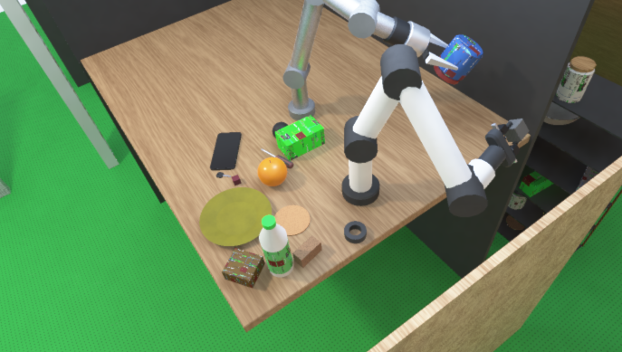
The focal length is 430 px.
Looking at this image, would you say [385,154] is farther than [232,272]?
Yes

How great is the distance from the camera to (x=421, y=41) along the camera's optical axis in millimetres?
1074

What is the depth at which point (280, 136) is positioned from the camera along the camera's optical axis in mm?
1270

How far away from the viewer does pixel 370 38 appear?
168.9 cm

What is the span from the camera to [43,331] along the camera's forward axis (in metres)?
2.014

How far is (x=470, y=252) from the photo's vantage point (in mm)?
1833

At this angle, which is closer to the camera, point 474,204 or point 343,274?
point 474,204

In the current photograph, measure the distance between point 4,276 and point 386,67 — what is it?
7.675 feet

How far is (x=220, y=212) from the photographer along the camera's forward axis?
117.8 cm

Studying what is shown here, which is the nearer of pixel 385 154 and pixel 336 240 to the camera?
pixel 336 240

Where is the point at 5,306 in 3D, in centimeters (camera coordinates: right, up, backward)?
(-150.7, -64.5, -212.3)

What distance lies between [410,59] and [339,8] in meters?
0.295

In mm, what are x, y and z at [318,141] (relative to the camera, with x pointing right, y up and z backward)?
(23, 103, -1301)

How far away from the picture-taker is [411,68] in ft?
2.751

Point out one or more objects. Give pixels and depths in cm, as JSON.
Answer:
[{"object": "phone", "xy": [225, 151], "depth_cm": 132.9}, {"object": "coaster", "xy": [292, 219], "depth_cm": 114.0}, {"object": "box", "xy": [307, 252], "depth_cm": 103.0}]

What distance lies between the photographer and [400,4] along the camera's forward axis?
1470mm

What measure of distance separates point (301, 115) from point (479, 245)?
3.081ft

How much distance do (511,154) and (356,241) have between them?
1.339 feet
